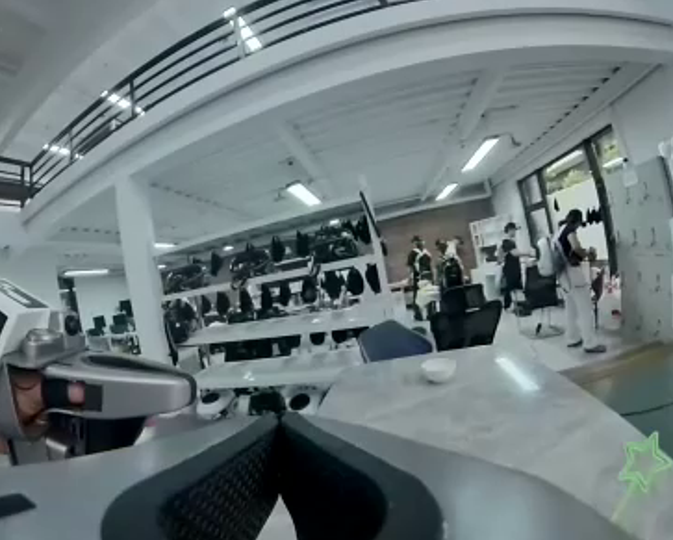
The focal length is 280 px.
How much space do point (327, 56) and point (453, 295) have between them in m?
1.85

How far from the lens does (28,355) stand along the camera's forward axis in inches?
4.38

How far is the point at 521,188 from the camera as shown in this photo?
4494 mm

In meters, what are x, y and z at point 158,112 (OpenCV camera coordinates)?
(-1.470, -1.394, 1.920)

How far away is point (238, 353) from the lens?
295.5 cm

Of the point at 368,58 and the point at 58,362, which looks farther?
the point at 368,58

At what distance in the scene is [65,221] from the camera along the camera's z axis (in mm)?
2601

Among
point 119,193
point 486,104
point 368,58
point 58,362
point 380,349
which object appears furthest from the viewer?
point 486,104

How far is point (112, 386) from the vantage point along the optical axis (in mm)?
140

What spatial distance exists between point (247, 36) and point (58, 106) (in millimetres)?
4777

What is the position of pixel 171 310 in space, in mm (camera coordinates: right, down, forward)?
(-1425, 357, 2145)

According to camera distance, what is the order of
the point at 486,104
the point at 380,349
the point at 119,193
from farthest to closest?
the point at 486,104 > the point at 119,193 > the point at 380,349

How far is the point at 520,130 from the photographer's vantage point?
3.61m

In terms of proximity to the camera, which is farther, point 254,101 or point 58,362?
point 254,101

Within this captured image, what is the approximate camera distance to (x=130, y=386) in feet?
0.48

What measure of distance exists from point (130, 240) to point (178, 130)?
1089mm

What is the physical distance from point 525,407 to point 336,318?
1.60 m

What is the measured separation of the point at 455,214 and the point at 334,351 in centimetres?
342.7

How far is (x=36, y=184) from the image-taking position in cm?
272.5

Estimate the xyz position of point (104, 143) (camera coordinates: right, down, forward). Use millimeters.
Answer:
(-2227, -1300, 2052)

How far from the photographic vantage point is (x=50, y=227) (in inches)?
97.45

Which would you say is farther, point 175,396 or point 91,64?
point 91,64

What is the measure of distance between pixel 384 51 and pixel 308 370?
2461mm
